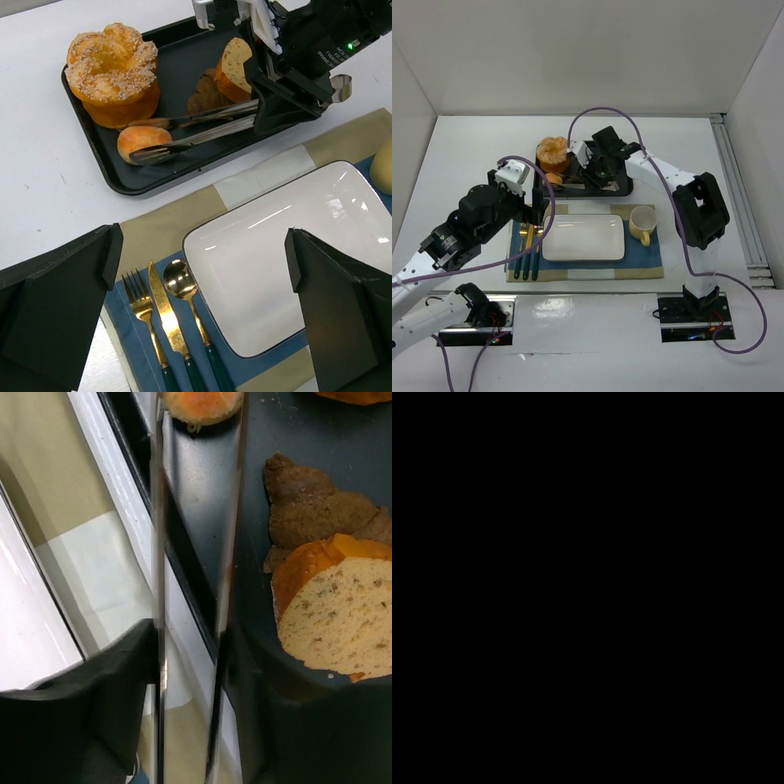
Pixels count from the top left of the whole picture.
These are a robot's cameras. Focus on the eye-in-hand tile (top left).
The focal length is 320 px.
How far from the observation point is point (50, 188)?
426 mm

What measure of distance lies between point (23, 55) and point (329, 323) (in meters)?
0.572

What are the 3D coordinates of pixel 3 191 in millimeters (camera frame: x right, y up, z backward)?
(-248, 6, -425)

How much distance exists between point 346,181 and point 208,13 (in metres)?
0.276

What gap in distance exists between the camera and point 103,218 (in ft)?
1.348

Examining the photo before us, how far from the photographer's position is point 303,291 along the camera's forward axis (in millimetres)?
128

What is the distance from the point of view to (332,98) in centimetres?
30.7

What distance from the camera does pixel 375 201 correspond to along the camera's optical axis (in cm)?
38.7

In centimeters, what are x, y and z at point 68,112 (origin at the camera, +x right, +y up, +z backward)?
(-18.1, 12.0, -46.9)

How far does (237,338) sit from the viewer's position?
0.338 meters

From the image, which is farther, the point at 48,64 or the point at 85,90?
the point at 48,64

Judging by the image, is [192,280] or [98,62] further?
[98,62]

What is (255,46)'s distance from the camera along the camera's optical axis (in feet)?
0.859

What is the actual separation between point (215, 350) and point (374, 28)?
0.338m

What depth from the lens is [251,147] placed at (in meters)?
0.448

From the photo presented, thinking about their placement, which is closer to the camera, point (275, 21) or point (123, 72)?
point (275, 21)

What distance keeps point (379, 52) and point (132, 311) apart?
54.7 cm
